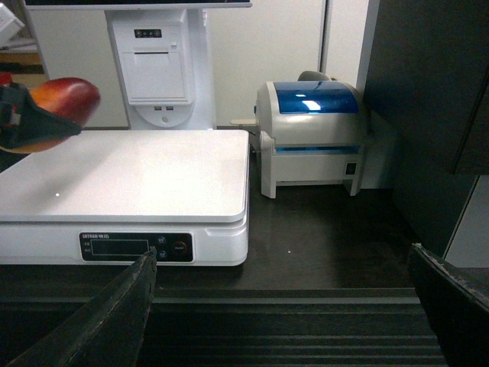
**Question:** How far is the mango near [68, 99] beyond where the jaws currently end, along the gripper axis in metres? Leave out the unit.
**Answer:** 0.261

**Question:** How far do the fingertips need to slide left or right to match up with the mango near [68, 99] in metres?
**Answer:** left by 0.212

